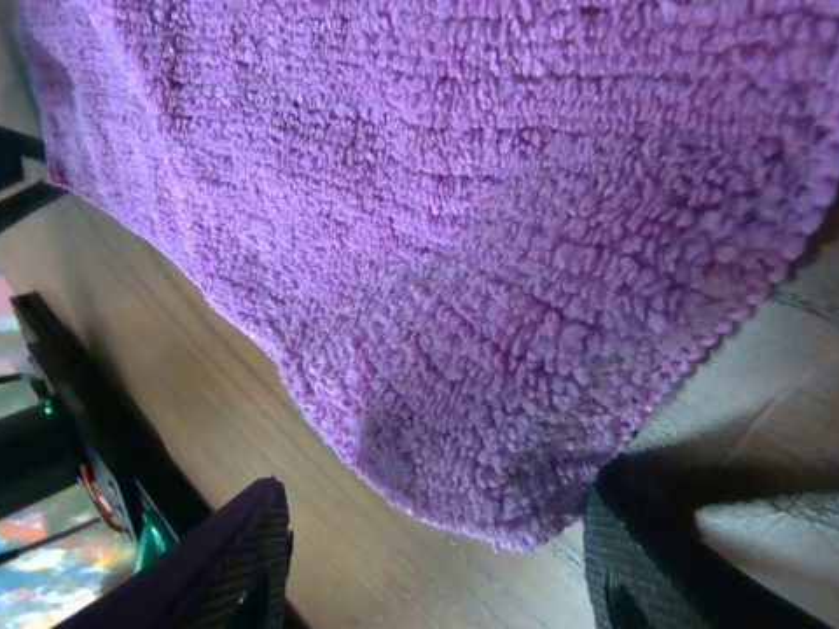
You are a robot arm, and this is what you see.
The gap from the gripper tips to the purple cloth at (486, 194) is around 2.1 inches.
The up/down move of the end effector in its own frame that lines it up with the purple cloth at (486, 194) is 2.0 inches up.
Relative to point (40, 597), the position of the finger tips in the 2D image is higher.
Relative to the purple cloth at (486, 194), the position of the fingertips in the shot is lower.
